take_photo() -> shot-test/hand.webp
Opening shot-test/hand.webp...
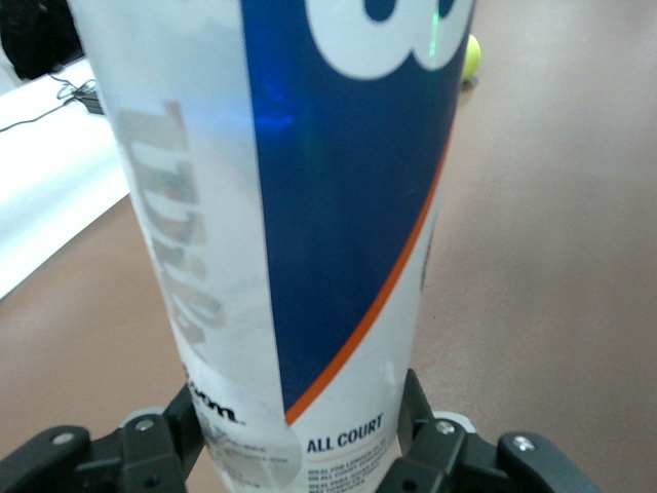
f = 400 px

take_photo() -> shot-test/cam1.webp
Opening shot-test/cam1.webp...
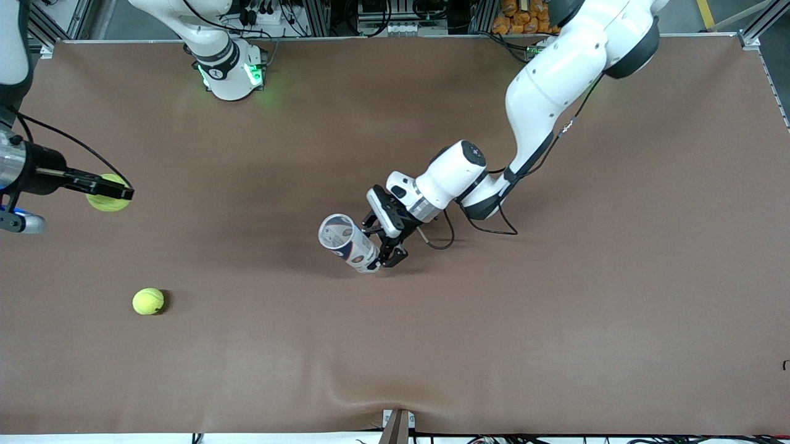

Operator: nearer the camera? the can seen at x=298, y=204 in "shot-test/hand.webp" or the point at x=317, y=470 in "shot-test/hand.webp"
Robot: can seen at x=298, y=204 in "shot-test/hand.webp"
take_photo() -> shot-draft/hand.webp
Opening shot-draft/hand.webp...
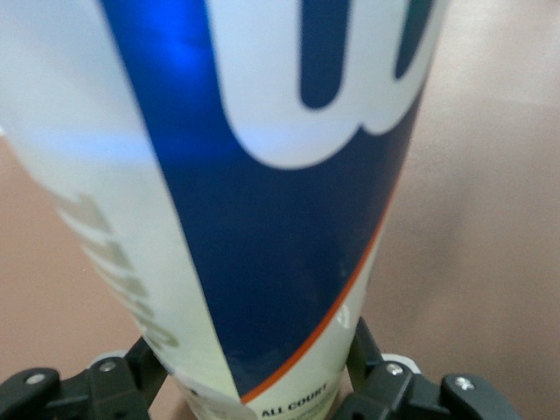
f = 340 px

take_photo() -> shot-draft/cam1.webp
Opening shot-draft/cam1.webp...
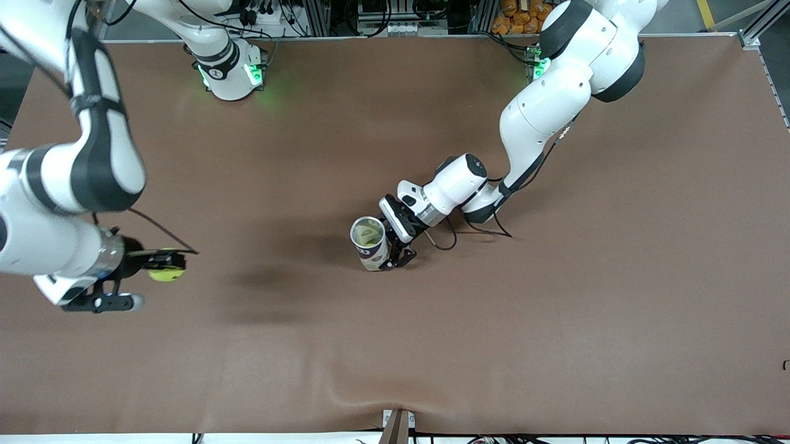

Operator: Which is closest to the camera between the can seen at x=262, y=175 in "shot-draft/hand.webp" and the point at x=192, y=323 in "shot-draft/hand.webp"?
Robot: can seen at x=262, y=175 in "shot-draft/hand.webp"
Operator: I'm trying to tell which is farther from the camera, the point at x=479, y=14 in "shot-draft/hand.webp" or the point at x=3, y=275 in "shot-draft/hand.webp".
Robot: point at x=479, y=14 in "shot-draft/hand.webp"
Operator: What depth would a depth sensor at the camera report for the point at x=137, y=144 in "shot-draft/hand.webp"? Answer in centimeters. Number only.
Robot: 5.1
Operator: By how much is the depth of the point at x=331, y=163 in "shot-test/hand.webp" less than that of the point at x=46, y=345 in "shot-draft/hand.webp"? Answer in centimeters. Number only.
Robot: 13.4
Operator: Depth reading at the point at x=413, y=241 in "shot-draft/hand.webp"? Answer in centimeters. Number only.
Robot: 23.2
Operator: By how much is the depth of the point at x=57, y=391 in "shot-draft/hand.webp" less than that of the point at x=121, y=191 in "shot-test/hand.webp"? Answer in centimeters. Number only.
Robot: 40.4
